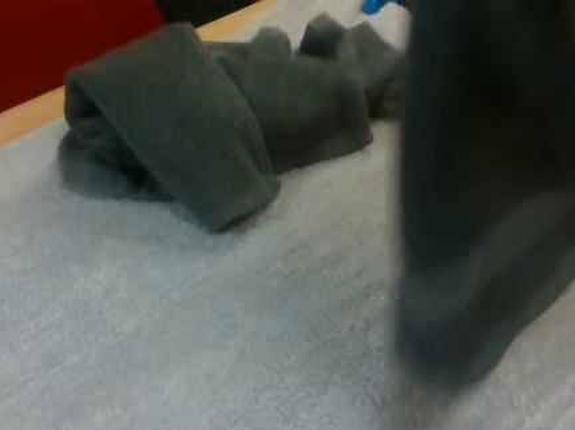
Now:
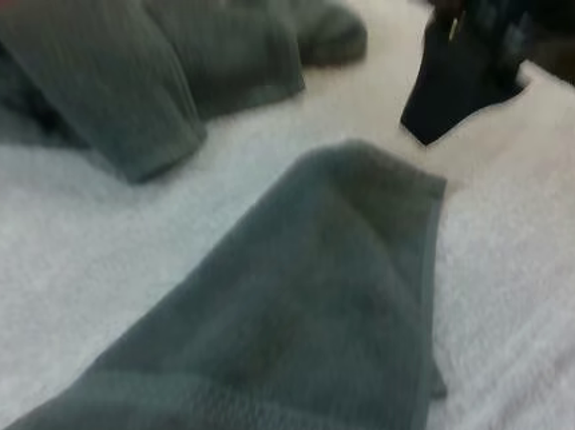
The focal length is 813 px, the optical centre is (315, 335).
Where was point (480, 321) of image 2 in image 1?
[541, 360]
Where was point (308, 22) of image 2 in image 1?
[375, 76]
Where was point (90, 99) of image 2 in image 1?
[175, 156]
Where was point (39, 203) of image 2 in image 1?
[129, 251]
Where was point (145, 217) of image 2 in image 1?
[223, 263]
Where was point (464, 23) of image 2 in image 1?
moved
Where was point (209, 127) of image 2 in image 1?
[282, 179]
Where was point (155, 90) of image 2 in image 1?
[234, 146]
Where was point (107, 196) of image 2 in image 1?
[190, 245]
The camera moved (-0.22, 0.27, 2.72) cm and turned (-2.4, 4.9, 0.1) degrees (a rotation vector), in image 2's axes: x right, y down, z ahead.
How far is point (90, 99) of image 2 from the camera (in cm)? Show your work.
Match in image 1: (175, 156)
Lens distortion: small
With the camera's turn undone = (175, 156) rotated by (2.4, -4.9, -0.1) degrees = (100, 116)
Parallax in y = 116 - 99 = 17 px
Pixels from centre = 116 - 335 = -219 px
Depth = (focal length · move down - pixels from centre · move ahead) / parallax = (813 · 0.27 - (-219) · 2.72) / 17 = (219.51 - (-595.68)) / 17 = 815.19 / 17 = 48.0 cm
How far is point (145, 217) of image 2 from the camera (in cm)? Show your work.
Match in image 1: (223, 263)
Lens distortion: small
With the camera's turn undone = (223, 263) rotated by (2.4, -4.9, -0.1) degrees = (151, 228)
Parallax in y = 228 - 217 = 11 px
Pixels from centre = 228 - 335 = -107 px
Depth = (focal length · move down - pixels from centre · move ahead) / parallax = (813 · 0.27 - (-107) · 2.72) / 11 = (219.51 - (-291.04)) / 11 = 510.55 / 11 = 46.4 cm
